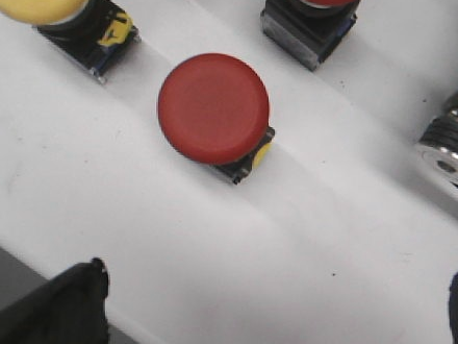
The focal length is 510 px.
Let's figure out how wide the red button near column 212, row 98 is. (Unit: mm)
approximately 37 mm
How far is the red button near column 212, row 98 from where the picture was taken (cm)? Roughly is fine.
approximately 17 cm
